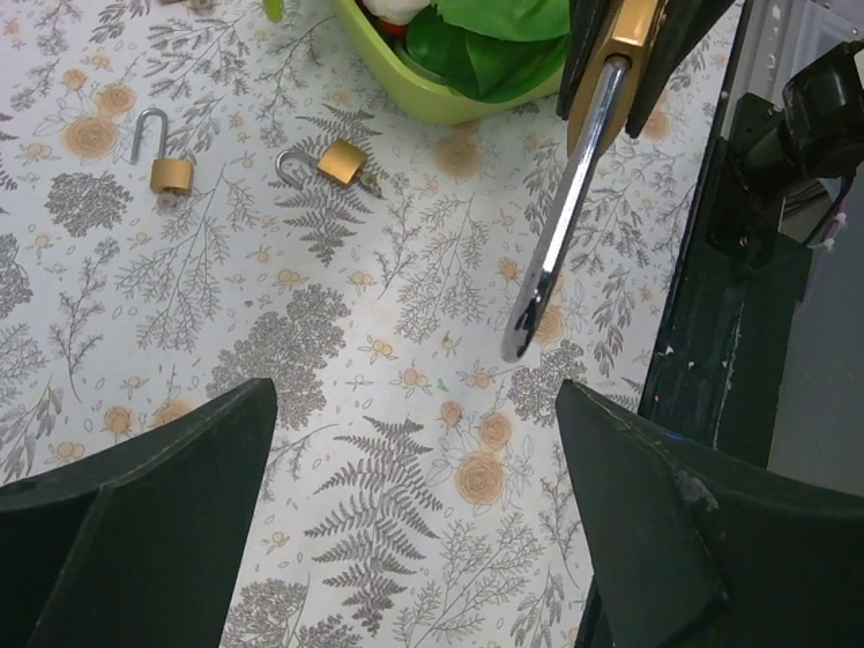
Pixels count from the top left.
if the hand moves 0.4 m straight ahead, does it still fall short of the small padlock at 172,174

no

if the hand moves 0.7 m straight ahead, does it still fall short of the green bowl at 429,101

no

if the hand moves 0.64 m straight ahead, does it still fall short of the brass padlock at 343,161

no

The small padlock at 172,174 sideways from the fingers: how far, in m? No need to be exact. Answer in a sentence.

In the left-right direction, the small padlock at 172,174 is displaced from the claw by 0.20 m to the left.

